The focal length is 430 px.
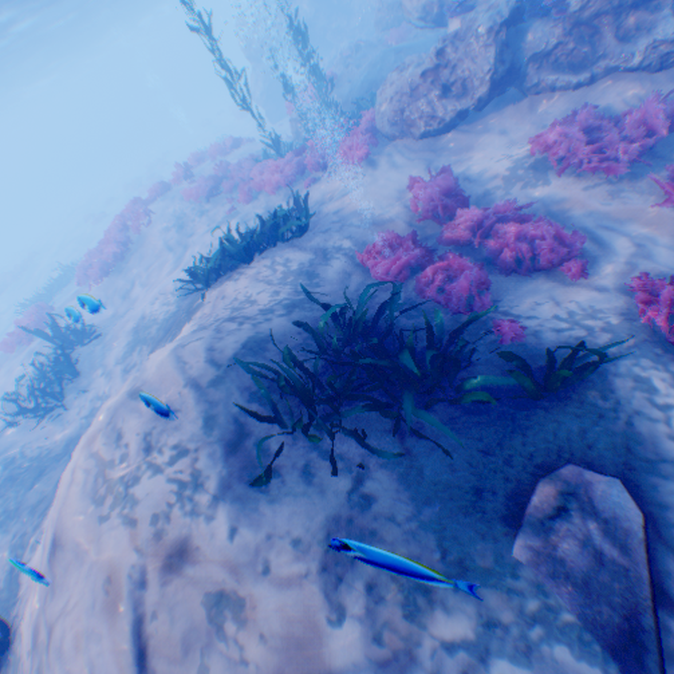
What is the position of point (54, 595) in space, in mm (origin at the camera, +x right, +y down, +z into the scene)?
(-3129, 2847, 4992)

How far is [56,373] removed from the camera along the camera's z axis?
1222cm

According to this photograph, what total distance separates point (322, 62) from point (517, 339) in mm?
27205

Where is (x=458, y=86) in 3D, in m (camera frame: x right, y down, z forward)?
(2.94, -6.05, 9.93)

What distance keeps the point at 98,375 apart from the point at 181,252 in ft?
17.5

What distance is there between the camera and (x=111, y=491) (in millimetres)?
5008

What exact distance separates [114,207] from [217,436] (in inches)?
1688

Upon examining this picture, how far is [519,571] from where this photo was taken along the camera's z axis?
3.76 m

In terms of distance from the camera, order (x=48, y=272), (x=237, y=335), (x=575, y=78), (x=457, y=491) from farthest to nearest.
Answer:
1. (x=48, y=272)
2. (x=575, y=78)
3. (x=237, y=335)
4. (x=457, y=491)

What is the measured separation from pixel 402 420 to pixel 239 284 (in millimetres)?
4888

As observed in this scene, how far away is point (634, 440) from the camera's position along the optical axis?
14.0 feet

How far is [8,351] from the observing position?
1733 cm

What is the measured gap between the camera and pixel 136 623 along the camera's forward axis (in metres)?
4.32

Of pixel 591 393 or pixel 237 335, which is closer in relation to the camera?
pixel 591 393

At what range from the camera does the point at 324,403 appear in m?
5.02

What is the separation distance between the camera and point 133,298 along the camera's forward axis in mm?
15238

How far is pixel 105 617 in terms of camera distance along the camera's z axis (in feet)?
14.7

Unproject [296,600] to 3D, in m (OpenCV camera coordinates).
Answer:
(-0.35, 2.32, 3.96)

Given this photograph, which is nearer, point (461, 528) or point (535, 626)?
point (535, 626)

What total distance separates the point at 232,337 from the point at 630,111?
8.07m

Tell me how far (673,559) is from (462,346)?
2.75m

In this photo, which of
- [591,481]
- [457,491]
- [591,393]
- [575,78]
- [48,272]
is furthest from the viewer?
[48,272]

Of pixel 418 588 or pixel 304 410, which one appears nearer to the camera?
pixel 418 588
